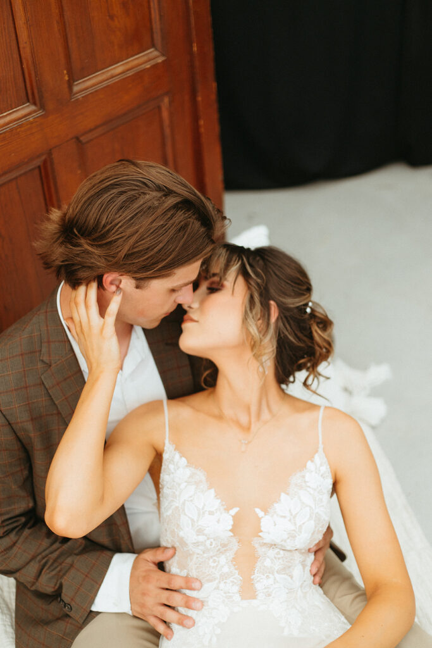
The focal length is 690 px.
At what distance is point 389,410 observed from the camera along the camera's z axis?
2779 mm

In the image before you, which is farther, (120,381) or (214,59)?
(214,59)

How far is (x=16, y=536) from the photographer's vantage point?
1.60 m

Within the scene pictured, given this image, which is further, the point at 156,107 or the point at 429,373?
the point at 429,373

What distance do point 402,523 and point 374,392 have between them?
0.72m

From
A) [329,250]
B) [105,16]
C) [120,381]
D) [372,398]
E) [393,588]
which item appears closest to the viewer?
[393,588]

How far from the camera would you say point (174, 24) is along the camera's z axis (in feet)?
7.88

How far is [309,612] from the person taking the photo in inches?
59.7

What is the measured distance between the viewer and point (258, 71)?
4223 mm

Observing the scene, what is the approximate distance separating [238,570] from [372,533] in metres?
0.31

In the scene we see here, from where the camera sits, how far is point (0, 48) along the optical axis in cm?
174

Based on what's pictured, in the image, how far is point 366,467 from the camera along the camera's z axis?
1560 mm

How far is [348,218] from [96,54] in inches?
92.4

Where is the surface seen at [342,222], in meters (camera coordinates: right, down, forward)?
(0.75, -0.61, 4.09)

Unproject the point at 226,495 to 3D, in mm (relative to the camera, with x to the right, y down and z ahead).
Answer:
(23, 394, 1572)

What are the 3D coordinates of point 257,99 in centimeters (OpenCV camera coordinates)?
(26, -141, 430)

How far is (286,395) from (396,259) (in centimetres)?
220

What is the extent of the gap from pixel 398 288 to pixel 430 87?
1664 mm

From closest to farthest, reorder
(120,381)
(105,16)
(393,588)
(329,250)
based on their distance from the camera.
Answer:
(393,588), (120,381), (105,16), (329,250)

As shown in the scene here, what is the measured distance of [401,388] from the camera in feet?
9.45

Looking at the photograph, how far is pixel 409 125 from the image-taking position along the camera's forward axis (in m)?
4.45

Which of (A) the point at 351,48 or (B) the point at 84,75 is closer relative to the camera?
(B) the point at 84,75

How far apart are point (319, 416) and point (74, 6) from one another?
135 cm
